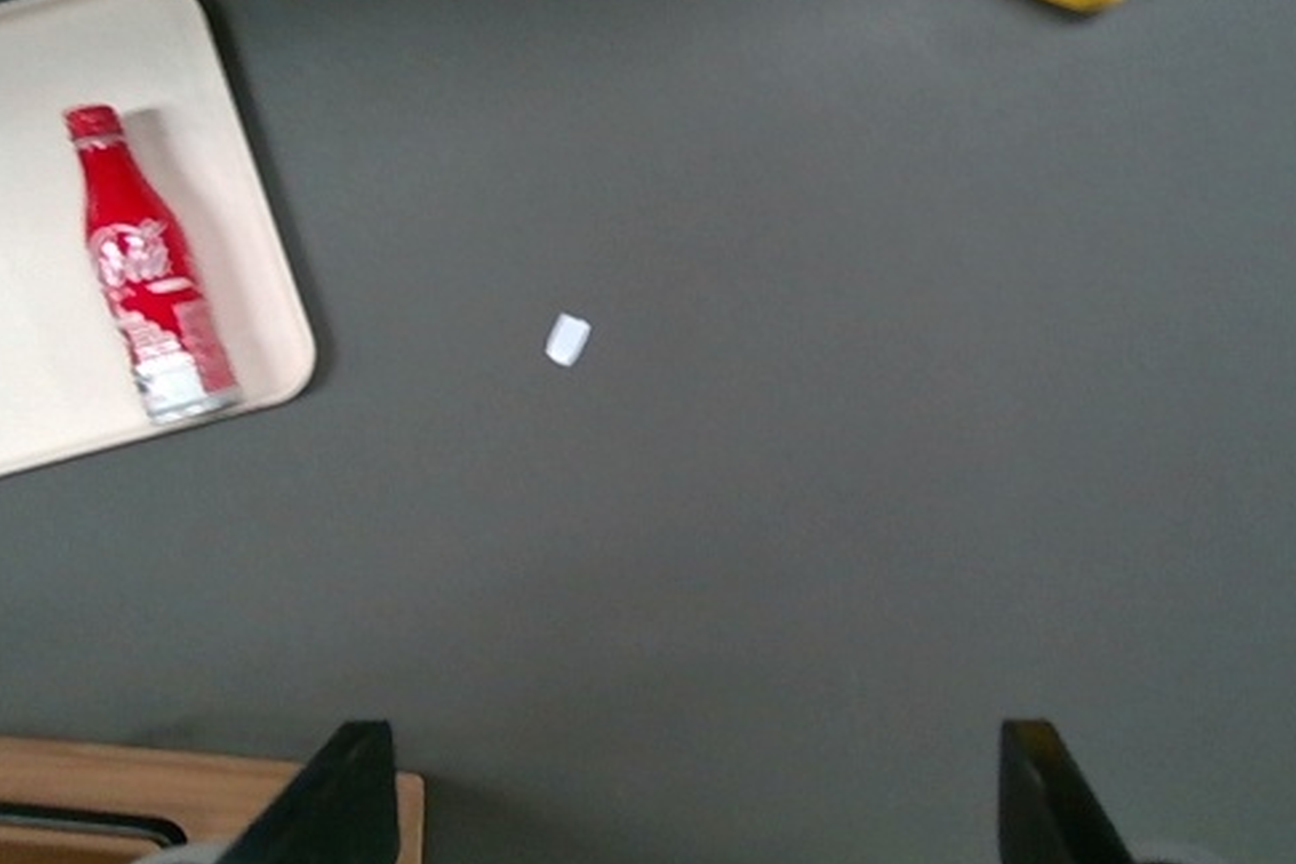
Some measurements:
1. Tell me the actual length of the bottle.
Probably 19.2 centimetres.
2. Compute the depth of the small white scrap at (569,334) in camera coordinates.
Close to 65.3 centimetres.
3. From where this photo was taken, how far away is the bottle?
Looks like 60.1 centimetres.
